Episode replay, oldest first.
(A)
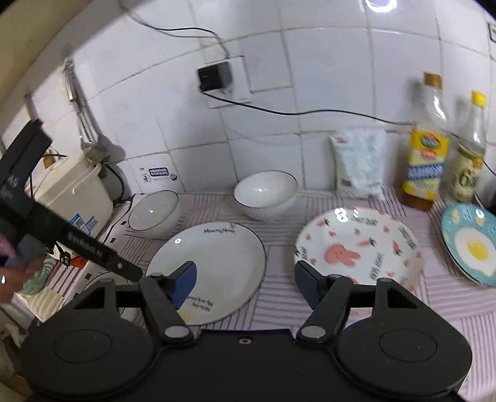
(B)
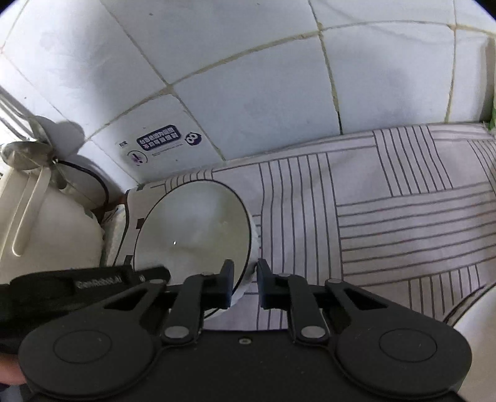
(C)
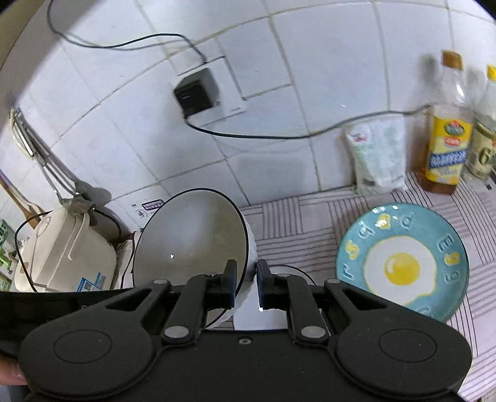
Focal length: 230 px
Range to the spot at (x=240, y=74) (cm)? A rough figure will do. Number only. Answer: 28
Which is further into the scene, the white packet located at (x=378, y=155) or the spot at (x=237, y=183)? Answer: spot at (x=237, y=183)
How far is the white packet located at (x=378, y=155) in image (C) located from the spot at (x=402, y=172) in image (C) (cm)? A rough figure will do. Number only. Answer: 6
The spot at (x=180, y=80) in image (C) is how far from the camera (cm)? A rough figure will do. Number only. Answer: 29
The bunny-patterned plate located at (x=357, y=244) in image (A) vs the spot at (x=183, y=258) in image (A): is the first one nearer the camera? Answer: yes
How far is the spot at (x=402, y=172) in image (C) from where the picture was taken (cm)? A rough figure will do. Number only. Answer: 32
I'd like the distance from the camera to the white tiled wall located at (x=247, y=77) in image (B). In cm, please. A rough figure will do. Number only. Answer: 19
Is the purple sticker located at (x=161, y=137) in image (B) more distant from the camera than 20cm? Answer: yes
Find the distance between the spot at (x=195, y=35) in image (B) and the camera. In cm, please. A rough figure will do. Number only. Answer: 15
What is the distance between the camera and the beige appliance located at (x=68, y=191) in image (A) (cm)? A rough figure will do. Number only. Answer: 42
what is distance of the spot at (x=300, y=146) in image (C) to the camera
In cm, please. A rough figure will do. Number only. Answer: 37
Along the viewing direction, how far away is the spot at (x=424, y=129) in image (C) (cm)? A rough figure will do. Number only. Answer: 31
